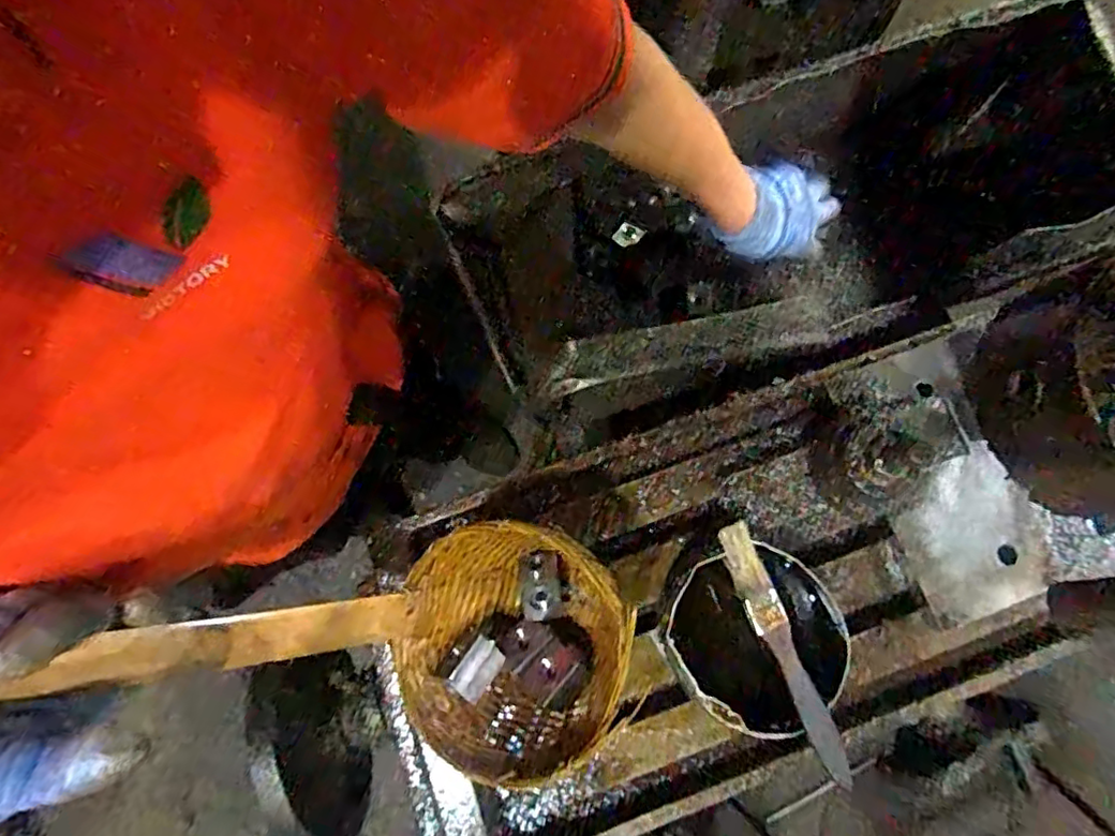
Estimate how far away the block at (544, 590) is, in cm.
38.4
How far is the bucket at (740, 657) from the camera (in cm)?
39.2
